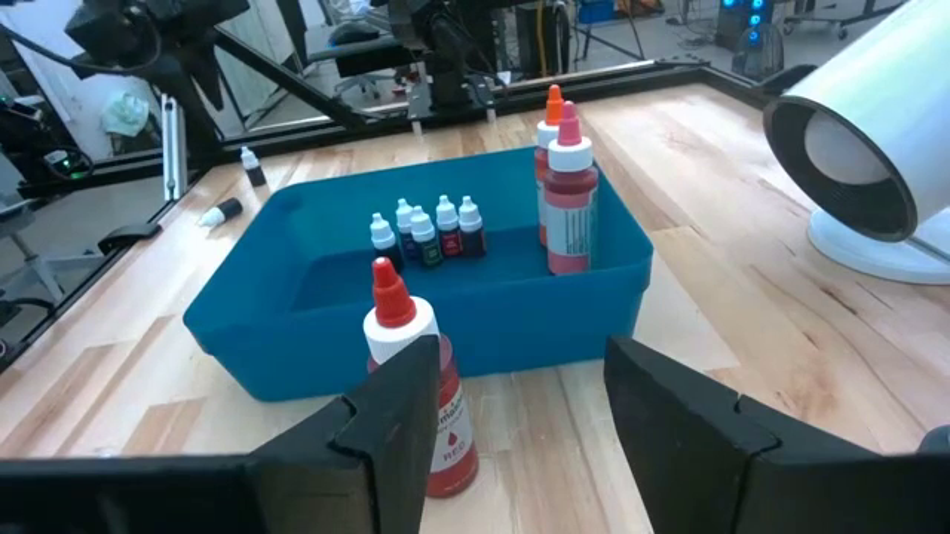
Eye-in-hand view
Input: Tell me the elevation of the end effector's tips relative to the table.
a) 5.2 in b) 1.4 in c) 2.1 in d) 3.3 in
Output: a
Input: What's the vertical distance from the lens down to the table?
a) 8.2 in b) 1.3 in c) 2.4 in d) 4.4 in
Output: a
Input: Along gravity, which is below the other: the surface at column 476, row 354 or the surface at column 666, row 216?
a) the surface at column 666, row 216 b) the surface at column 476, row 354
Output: a
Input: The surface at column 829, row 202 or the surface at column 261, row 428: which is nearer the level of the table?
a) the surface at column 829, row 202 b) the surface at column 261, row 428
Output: b
